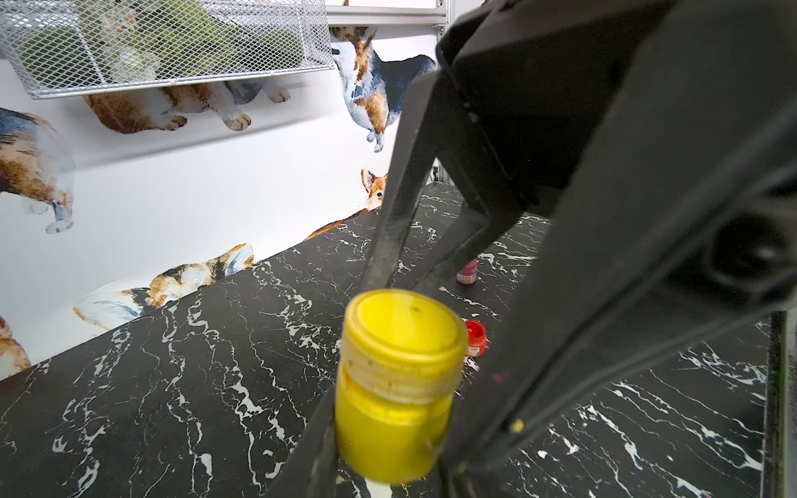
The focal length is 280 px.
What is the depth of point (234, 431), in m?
0.311
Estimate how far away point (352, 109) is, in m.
0.690
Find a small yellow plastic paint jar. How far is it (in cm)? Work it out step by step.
Location: (405, 338)
Edges: (337, 375), (452, 398)
Apparent span = √((452 − 337)² + (398 − 375)²) = 117 px
Real span ≈ 3.0 cm
Distance = focal length × real span ÷ apparent span = 280 × 3.0 ÷ 117 = 7.2 cm
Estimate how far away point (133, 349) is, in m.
0.424
